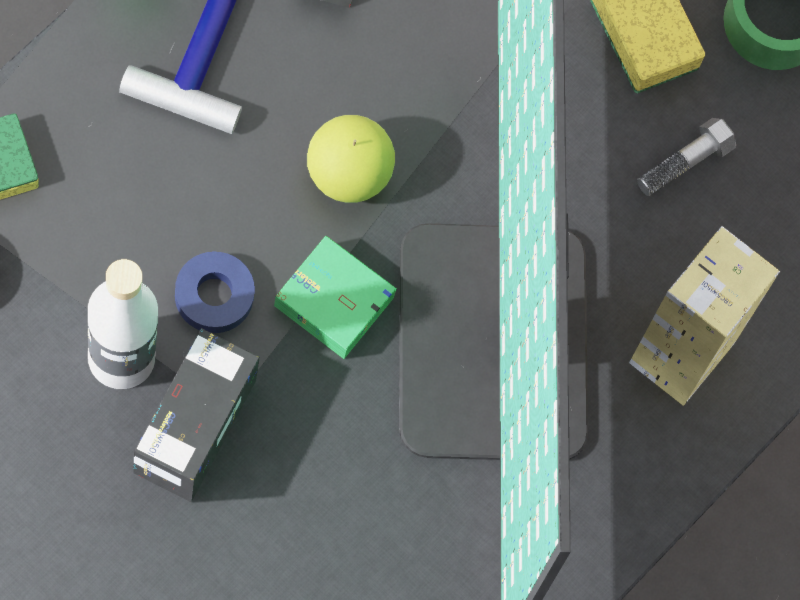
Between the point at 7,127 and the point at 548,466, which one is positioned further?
the point at 7,127

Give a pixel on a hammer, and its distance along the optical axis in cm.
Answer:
[190,76], 300.1 cm

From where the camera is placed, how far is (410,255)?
2.98m

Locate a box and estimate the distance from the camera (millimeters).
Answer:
(334, 297), 2943 millimeters

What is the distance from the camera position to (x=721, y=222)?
303.1cm

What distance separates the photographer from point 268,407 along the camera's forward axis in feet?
9.64

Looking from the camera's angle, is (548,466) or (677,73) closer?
(548,466)

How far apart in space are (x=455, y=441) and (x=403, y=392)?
0.06m

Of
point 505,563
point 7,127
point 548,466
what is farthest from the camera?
point 7,127

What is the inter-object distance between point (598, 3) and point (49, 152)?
530 mm

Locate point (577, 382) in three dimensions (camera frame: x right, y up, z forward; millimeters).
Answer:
(160, -74, 2960)

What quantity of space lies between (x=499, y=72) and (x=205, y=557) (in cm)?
50.7

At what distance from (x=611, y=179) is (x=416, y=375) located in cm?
26.8

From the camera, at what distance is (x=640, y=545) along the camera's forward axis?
2.93m

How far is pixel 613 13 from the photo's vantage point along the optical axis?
3046 millimetres

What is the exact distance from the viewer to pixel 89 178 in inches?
117.67

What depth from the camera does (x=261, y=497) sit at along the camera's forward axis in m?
2.91

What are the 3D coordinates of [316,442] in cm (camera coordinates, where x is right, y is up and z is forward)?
(-7.5, -12.7, 293.2)

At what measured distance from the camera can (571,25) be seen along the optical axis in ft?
10.10
